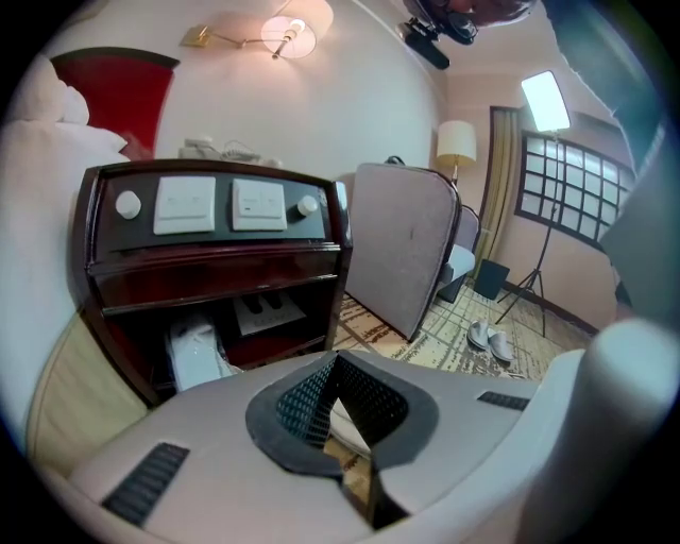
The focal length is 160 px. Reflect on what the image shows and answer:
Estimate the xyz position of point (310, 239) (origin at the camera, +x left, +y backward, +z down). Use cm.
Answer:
(4.9, -30.7, -5.5)

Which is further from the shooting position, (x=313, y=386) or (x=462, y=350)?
(x=462, y=350)

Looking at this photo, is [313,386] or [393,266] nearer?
[313,386]

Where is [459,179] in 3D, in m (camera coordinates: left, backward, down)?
(-1.518, -1.541, -1.092)

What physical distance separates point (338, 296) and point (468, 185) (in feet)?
7.201

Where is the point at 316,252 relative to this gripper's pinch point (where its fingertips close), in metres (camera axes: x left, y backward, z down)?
(0.047, -0.200, -0.083)

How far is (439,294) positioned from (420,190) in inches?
33.08

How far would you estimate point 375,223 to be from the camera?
688 mm

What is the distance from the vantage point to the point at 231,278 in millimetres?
226

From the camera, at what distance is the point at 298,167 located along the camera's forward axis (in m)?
0.688

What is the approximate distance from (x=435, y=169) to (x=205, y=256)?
224.7 centimetres

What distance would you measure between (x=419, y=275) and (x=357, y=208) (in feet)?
1.456

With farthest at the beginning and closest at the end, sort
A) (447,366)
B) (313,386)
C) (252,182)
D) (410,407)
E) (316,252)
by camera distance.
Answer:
(447,366) > (316,252) > (252,182) > (313,386) > (410,407)

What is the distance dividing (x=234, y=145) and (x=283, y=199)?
0.529m

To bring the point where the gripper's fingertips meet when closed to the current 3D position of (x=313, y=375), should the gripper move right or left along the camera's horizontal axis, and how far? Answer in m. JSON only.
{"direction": "left", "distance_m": 0.019}

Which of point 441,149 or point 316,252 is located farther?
point 441,149

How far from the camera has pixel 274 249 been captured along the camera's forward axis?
257 mm

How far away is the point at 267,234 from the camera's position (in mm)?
251

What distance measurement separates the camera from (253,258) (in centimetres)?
23.9

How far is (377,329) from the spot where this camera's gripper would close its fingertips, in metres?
0.607

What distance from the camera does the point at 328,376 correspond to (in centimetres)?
8.4

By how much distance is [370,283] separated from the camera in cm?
75.0

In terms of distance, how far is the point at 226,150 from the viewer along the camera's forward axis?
213mm

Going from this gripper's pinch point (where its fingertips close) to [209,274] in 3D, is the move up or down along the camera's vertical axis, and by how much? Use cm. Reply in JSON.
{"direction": "up", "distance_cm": 4.3}

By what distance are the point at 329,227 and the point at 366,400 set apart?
309 millimetres

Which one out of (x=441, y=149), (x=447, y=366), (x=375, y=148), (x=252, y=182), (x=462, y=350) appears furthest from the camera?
(x=441, y=149)

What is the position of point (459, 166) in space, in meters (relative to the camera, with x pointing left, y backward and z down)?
(-1.525, -1.499, -1.255)
